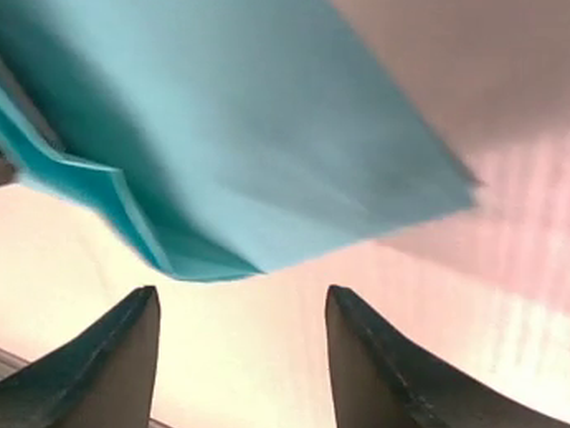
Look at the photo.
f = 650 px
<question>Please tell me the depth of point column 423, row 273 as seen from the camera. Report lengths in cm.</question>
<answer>16.8 cm</answer>
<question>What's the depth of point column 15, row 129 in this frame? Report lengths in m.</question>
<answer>0.176 m</answer>
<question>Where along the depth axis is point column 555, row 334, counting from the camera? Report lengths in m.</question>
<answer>0.161 m</answer>
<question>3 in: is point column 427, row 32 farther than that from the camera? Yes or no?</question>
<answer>Yes</answer>
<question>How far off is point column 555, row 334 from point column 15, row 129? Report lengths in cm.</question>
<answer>15.2 cm</answer>
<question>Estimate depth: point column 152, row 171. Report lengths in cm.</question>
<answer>19.2 cm</answer>
